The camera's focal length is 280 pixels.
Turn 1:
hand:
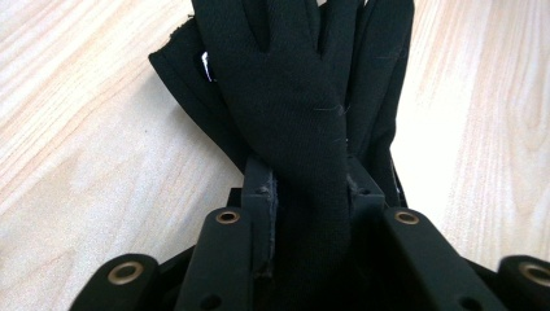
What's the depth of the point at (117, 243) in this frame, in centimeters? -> 10.6 centimetres
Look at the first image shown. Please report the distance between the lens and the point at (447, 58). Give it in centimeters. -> 15.9 centimetres
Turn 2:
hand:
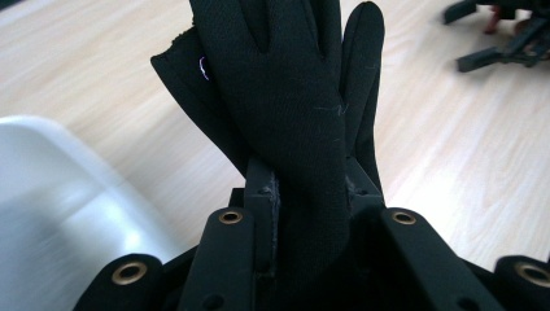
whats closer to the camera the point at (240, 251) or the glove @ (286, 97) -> the point at (240, 251)
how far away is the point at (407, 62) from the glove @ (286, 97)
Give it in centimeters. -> 32.2 centimetres
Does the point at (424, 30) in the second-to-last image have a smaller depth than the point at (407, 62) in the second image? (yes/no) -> yes
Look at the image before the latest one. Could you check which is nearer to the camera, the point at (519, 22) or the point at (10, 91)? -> the point at (10, 91)
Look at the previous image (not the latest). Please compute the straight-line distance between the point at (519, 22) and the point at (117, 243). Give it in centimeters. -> 25.3 centimetres
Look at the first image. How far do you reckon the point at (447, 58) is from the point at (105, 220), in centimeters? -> 18.9 centimetres
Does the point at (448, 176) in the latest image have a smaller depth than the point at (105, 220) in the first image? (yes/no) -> no
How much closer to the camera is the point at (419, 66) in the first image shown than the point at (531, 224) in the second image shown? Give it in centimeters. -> 12.8 centimetres
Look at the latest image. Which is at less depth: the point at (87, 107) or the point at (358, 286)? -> the point at (358, 286)
